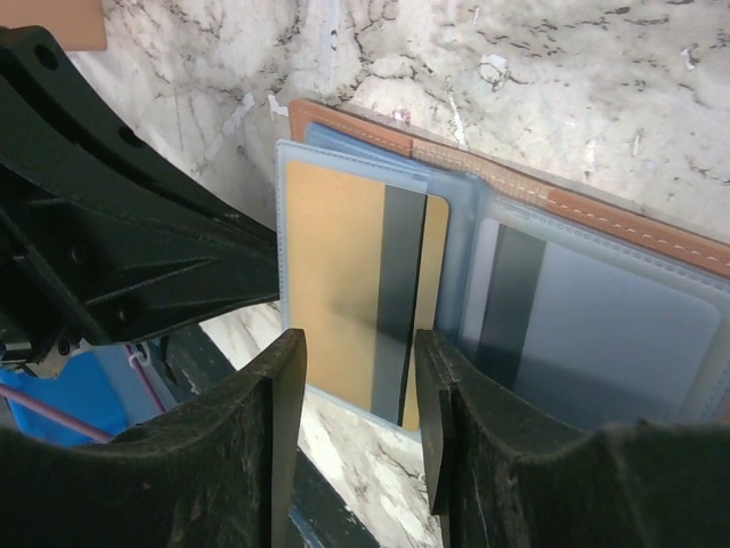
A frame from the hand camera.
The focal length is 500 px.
Prompt: Verify: pixel (37, 140) has smaller depth from the camera than pixel (358, 478).
Response: Yes.

Prompt: What's the distance from my viewpoint to pixel (43, 75)?
Response: About 0.154 meters.

Prompt: Let me know the depth of pixel (115, 267).
Response: About 0.180 meters.

Prompt: Where along the depth axis is pixel (388, 353), counting from the camera?
Response: About 0.162 meters.

Prompt: distance from camera to pixel (397, 446)?
Response: About 0.197 meters.

